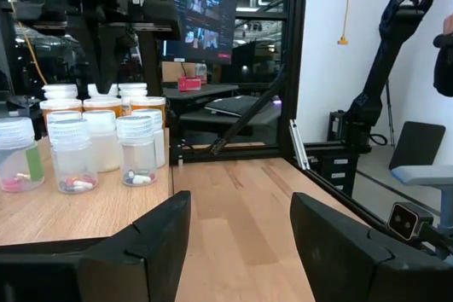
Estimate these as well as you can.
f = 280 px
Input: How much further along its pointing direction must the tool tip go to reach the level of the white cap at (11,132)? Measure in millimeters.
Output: about 114 millimeters
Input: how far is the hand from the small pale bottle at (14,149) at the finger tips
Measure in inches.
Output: about 8.0 inches
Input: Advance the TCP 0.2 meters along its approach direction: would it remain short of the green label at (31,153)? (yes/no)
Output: no
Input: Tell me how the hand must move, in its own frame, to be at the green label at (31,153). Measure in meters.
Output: 0.165 meters to the left / 0.020 meters down / 0.119 meters forward
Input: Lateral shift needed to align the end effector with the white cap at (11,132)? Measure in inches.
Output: 6.9 inches to the left
